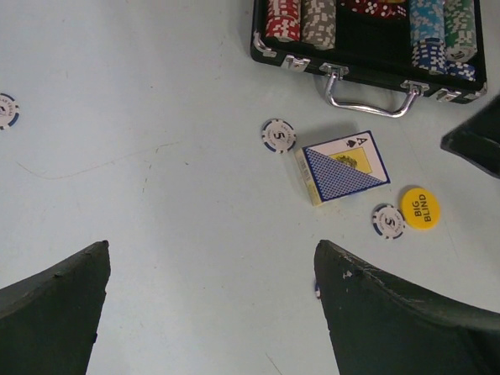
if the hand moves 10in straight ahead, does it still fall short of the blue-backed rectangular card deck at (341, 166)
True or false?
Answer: False.
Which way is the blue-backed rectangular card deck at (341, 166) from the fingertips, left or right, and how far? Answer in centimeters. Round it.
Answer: 14 right
